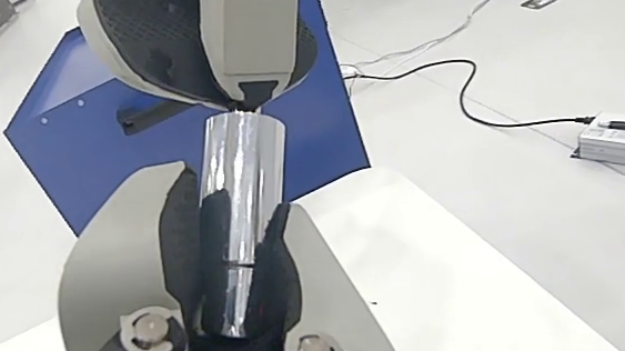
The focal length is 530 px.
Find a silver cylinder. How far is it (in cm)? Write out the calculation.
Position in the image: (241, 174)
Edge pixels: (235, 337), (244, 113)
Span in the image = sqrt((244 - 235)^2 + (337 - 113)^2) = 224 px
Real span ≈ 5.0 cm
Distance from the camera = focal length * real span / span in the image = 530 * 5.0 / 224 = 11.8 cm
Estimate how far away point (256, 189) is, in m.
0.116
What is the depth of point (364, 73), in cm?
241.9
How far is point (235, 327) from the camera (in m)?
0.108
